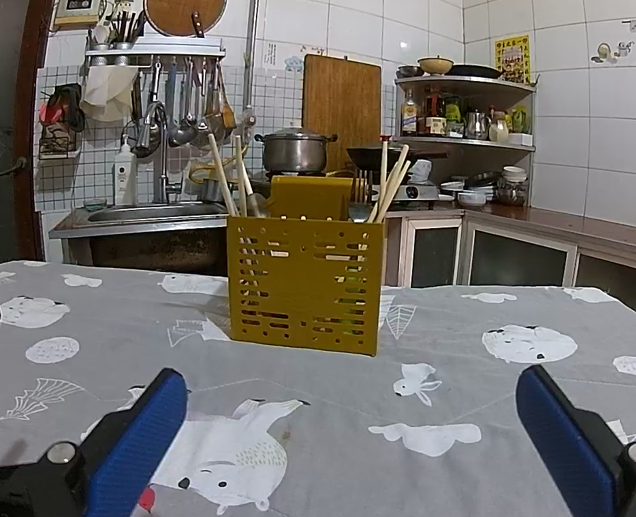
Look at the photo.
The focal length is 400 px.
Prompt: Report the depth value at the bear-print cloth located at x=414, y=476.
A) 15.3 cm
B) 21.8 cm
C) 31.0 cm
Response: B

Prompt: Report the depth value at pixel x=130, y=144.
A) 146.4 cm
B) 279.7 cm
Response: A

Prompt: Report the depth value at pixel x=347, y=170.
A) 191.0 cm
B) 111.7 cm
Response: A

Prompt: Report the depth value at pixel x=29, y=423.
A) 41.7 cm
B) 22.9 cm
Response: B

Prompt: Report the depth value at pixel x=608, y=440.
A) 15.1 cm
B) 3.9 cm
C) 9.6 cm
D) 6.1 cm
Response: D

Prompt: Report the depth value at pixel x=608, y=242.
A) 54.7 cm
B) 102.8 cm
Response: B

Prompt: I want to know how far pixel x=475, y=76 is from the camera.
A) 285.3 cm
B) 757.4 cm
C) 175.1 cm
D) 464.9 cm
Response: C

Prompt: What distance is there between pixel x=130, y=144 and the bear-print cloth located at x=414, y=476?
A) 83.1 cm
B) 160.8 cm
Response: B

